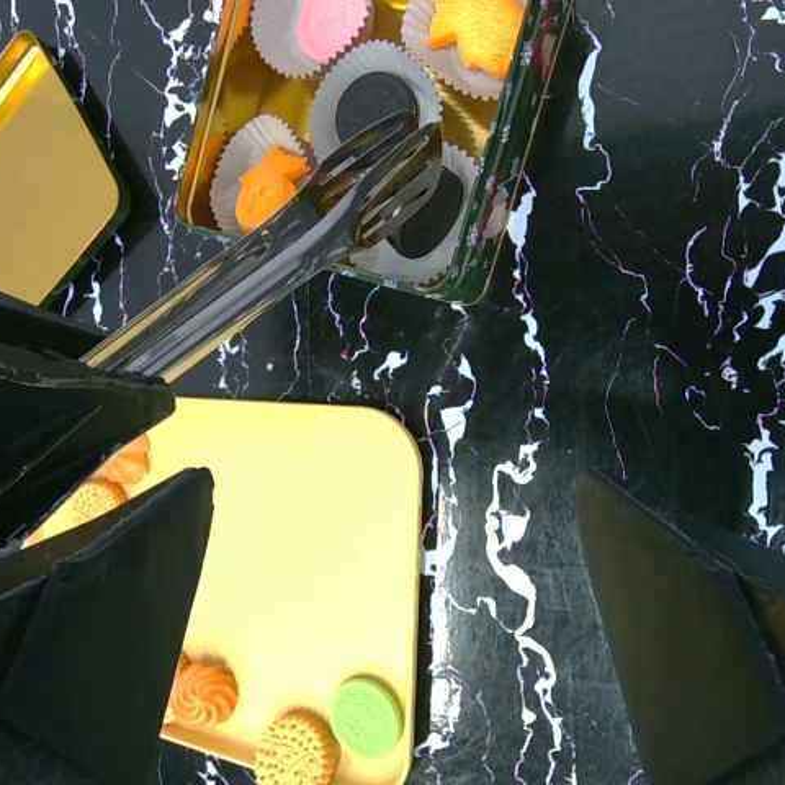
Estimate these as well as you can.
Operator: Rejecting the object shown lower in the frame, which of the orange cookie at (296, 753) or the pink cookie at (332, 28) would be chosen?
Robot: the pink cookie
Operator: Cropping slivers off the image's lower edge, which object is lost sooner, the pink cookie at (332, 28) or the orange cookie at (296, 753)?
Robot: the orange cookie
